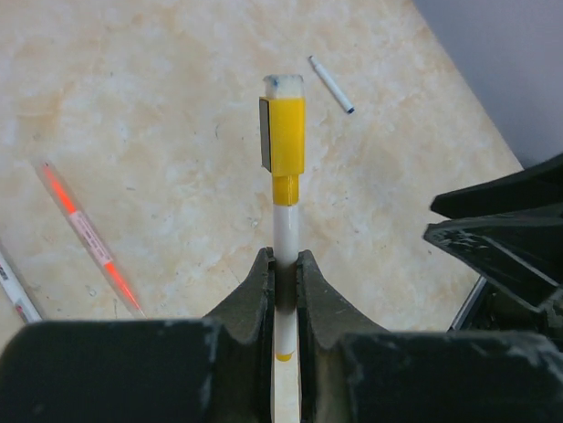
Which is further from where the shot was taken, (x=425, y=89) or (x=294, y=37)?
(x=425, y=89)

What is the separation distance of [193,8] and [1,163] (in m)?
0.242

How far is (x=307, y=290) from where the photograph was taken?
0.098 m

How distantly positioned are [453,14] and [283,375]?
2.134 feet

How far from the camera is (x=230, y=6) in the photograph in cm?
40.3

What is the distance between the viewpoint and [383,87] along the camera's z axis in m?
0.486

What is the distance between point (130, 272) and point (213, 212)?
0.300 feet

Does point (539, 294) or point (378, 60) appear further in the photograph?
point (378, 60)

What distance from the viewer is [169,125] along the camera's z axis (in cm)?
34.4

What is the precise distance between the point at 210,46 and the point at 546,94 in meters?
0.528

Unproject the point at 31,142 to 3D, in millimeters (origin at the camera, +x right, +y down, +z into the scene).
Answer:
(-203, -56, 290)

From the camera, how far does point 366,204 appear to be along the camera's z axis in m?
0.430

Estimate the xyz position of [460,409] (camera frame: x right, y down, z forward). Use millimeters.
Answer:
(15, 17, 29)

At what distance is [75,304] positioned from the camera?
0.919ft

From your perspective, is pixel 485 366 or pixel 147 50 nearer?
pixel 485 366

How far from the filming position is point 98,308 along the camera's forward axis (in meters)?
0.286

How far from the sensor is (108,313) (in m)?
0.288

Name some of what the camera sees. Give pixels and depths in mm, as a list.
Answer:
- yellow cap (286, 136): 107 mm
